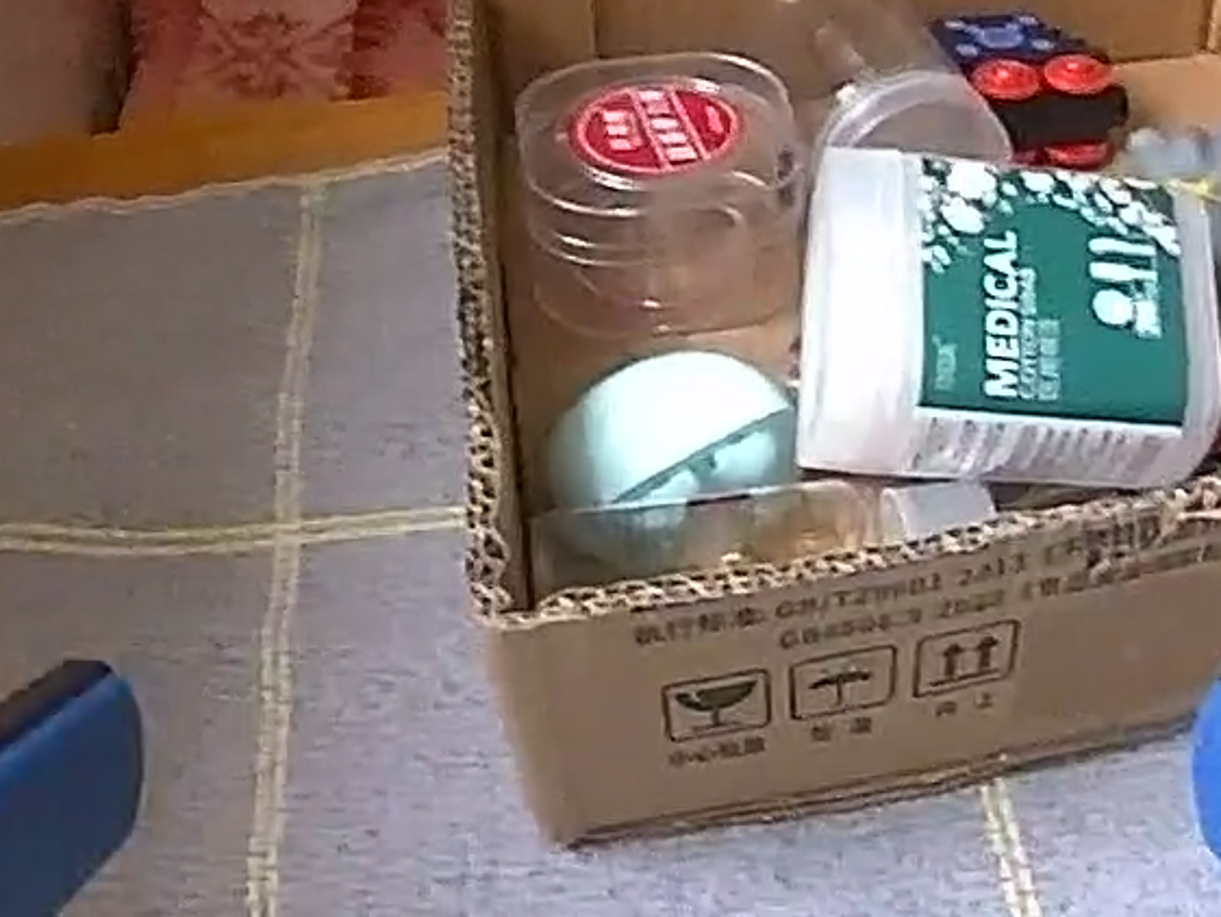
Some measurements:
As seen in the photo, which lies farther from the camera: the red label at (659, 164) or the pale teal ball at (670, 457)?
Of the pair the red label at (659, 164) and the pale teal ball at (670, 457), the one farther out is the red label.
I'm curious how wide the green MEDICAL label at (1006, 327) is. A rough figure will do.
The breadth of the green MEDICAL label at (1006, 327) is about 2 in.
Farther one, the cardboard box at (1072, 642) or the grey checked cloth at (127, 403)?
Ranking the cardboard box at (1072, 642) and the grey checked cloth at (127, 403) by depth, the farther comes out as the grey checked cloth.
